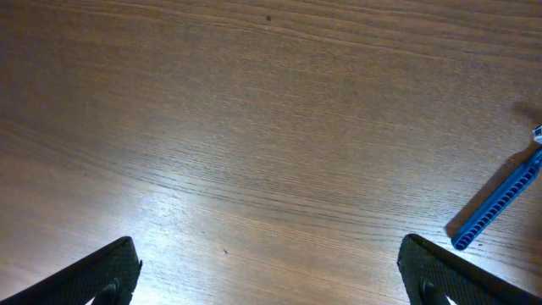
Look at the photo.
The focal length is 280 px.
- Taking depth into account, what's the distance between the surface at (479, 41) and the surface at (257, 43)?
- 15.9 centimetres
- Where along the depth axis is the surface at (416, 93), counting from the camera?
- 20.8 centimetres
- How far is the surface at (257, 43) from me, looking through this camera?
- 22.2 centimetres
- What's the camera's distance to the surface at (287, 121)?
- 23.9 centimetres
- What depth does the camera see the surface at (164, 18) at?
- 23.3 centimetres
- Find which of the surface at (479, 41) and the surface at (111, 287) lies farther from the camera.
- The surface at (479, 41)
